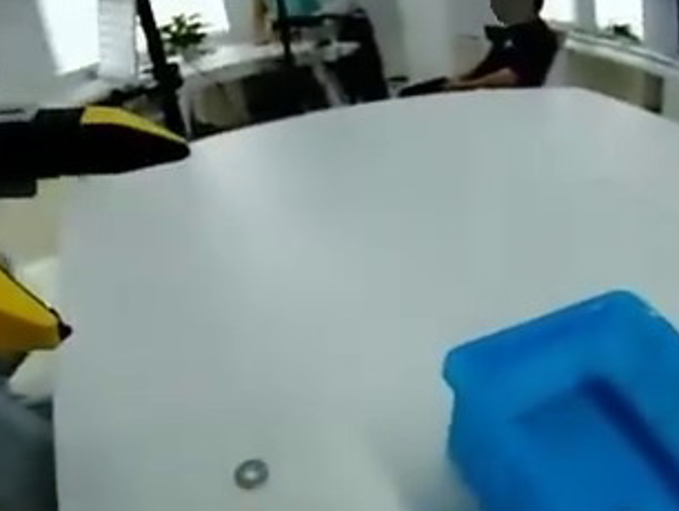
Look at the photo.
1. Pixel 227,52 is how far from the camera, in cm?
Maybe 276.2 centimetres.
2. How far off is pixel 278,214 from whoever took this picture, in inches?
Depth: 17.0 inches.
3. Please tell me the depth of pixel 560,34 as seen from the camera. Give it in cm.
Depth: 174.3 centimetres.
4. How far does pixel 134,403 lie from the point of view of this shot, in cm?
The camera is 23.5 centimetres from pixel 134,403.
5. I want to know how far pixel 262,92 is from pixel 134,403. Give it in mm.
Looks like 2578 millimetres.
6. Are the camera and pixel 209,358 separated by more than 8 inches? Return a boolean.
True
